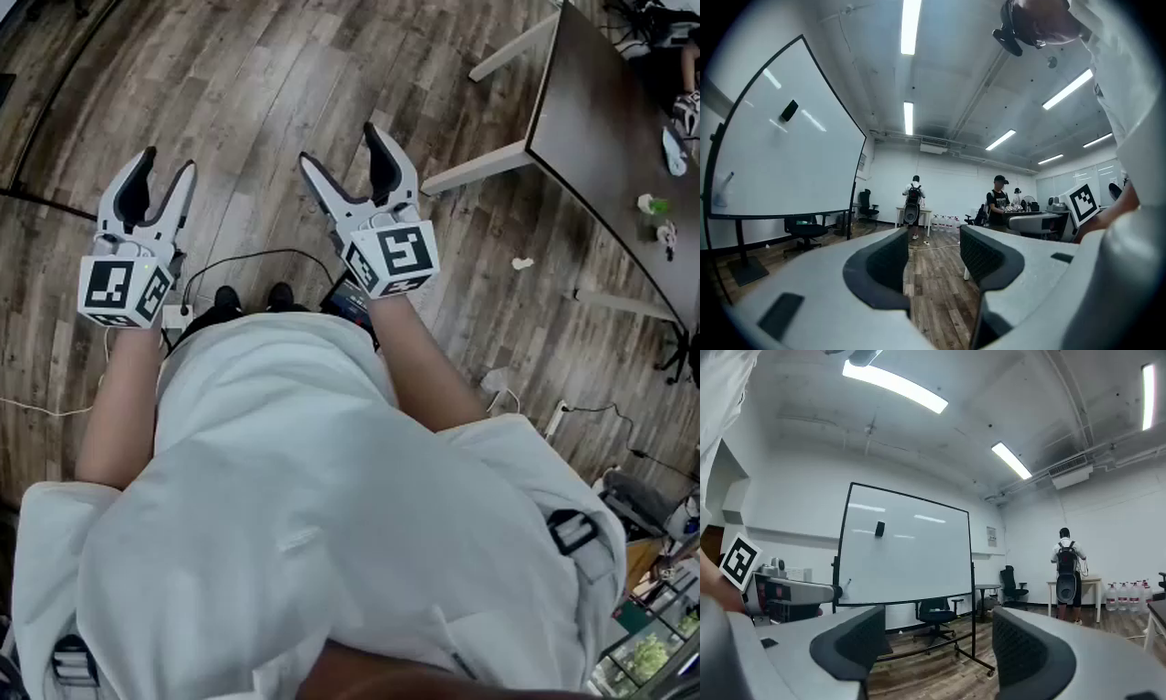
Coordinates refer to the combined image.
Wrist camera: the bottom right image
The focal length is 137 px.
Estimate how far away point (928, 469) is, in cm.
292.0
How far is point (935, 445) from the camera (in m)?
2.50
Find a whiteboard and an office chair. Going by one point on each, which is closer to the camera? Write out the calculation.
Whiteboard: pixel (904, 549), depth ~ 108.4 cm
Office chair: pixel (936, 612), depth ~ 196.0 cm
Compare the depths: 108.4 < 196.0
Answer: whiteboard
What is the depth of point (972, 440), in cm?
239.2
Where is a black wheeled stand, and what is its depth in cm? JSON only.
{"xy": [973, 645], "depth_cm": 131.3}
